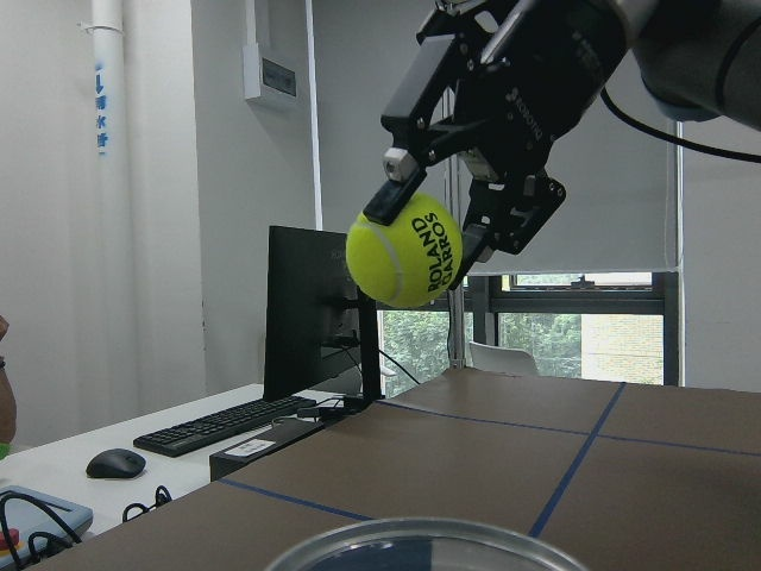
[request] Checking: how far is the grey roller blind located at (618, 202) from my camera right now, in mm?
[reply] approximately 2333mm
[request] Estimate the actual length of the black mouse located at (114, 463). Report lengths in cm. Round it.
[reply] approximately 10cm
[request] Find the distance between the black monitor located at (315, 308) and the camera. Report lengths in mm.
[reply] approximately 1122mm
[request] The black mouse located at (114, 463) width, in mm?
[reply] approximately 57mm
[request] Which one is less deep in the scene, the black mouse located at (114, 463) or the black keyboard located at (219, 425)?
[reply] the black mouse
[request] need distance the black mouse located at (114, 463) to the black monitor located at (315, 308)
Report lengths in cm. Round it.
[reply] approximately 47cm
